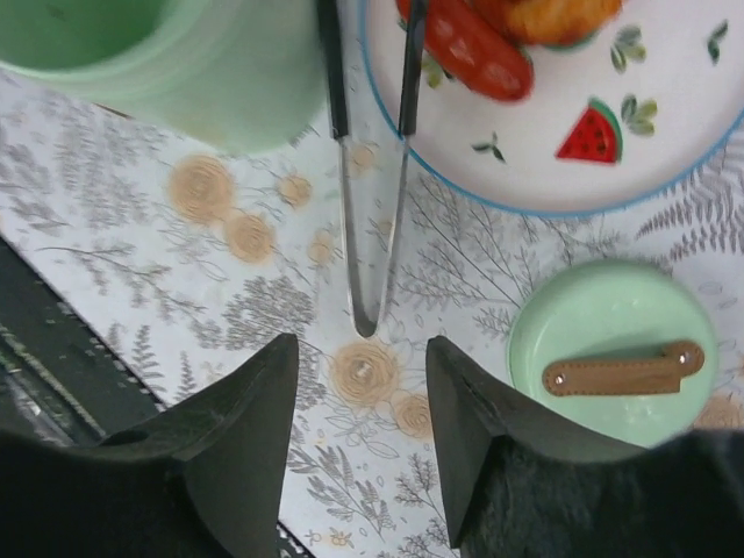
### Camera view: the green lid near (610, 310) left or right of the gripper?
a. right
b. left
a

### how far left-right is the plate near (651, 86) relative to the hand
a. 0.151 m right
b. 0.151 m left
a

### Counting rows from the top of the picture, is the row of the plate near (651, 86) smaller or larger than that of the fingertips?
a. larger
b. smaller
b

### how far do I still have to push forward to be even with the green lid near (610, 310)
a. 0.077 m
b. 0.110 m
a

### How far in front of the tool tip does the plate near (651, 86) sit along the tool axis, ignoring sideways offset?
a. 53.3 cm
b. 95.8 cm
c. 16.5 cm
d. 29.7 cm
c

